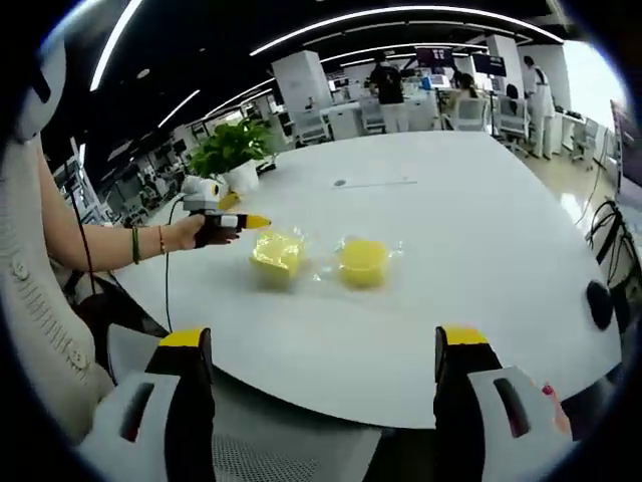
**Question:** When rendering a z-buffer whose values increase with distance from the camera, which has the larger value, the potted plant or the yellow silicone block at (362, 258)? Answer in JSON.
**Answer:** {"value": "the potted plant"}

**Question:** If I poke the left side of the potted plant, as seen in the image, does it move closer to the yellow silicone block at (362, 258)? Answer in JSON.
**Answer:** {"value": "yes"}

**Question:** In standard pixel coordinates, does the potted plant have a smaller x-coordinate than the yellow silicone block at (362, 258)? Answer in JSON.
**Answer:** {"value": "yes"}

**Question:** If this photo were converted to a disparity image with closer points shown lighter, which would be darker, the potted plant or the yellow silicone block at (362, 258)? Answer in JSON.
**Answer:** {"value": "the potted plant"}

